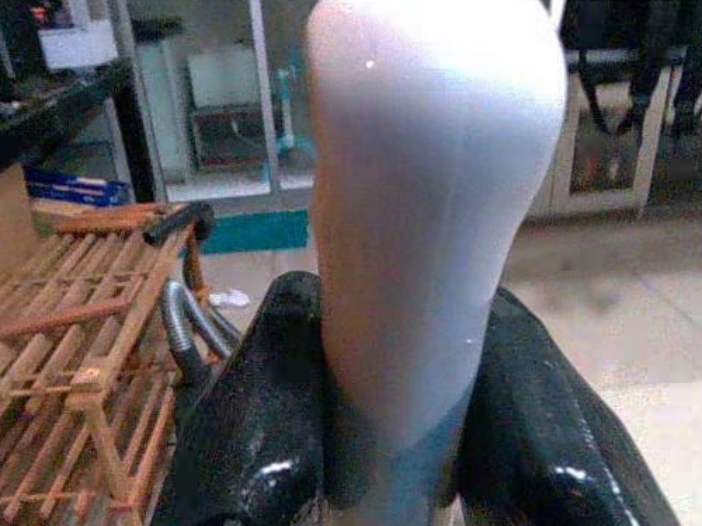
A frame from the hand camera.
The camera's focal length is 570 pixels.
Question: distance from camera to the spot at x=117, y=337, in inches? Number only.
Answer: 28.1

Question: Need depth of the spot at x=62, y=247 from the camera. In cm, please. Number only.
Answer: 96.4

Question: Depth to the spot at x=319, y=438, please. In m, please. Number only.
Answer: 0.061

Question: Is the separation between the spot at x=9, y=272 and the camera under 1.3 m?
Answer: yes

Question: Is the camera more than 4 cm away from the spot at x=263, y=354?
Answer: yes

